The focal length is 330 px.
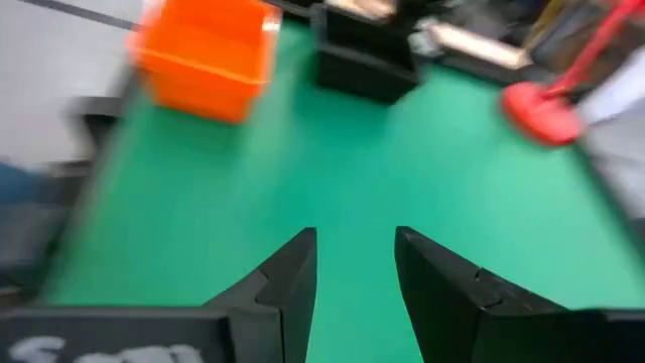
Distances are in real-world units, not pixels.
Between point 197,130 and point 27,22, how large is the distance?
164.7 centimetres

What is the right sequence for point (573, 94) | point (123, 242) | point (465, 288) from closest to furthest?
point (465, 288) → point (123, 242) → point (573, 94)

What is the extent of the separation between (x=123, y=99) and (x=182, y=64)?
0.092 m

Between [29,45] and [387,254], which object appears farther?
[29,45]

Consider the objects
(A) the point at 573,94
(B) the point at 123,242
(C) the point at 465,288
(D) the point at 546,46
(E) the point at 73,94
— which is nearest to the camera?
(C) the point at 465,288

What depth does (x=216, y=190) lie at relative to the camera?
30.4cm

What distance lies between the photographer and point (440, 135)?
18.48 inches

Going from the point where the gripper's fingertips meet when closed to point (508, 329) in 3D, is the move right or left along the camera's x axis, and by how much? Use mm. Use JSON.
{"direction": "right", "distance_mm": 19}

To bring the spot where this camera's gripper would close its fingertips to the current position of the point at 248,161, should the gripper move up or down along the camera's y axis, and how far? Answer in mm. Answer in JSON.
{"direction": "up", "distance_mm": 42}

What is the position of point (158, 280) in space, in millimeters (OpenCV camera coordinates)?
(-123, 72, 244)

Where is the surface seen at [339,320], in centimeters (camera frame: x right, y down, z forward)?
(1.3, 11.2, 27.0)

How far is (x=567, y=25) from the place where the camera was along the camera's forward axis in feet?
7.792

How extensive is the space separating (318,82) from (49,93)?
1301 millimetres

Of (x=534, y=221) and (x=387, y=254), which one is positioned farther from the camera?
(x=534, y=221)

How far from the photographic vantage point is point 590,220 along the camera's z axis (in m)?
0.465

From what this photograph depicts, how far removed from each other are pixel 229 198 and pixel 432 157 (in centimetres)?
27.0

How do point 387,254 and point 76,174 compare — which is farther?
point 387,254

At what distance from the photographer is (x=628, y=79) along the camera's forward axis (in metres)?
2.368

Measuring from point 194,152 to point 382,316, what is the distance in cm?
23.2

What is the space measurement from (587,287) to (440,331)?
0.429m

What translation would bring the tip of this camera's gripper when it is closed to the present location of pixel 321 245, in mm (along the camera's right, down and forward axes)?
(-12, 38, 196)

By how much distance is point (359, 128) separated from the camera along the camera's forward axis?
1.378ft

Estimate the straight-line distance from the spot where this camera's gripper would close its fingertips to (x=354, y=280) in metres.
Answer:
0.199

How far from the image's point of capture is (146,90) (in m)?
0.346

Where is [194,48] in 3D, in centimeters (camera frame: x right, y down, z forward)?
(-15.7, -16.5, 39.6)

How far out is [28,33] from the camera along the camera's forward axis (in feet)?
4.406

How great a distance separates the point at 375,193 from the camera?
365 mm
